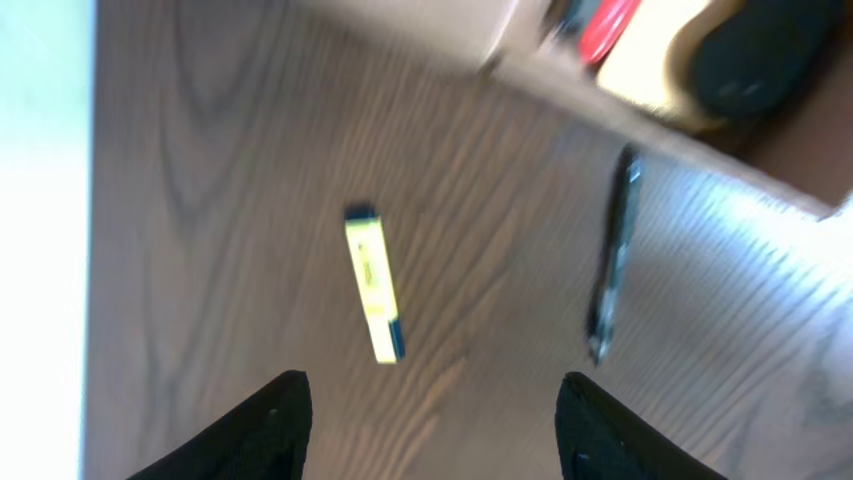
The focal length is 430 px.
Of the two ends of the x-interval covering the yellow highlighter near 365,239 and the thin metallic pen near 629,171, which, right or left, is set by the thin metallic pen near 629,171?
right
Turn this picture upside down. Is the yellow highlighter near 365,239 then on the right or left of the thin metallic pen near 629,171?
right
